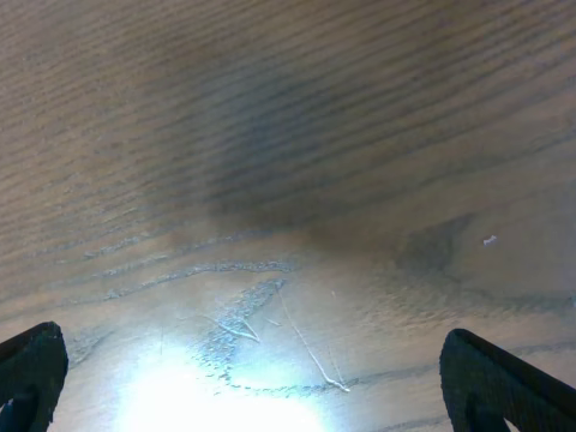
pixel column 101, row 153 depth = 6.5 in
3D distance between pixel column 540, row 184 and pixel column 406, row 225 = 2.1 in
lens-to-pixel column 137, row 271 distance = 6.4 in
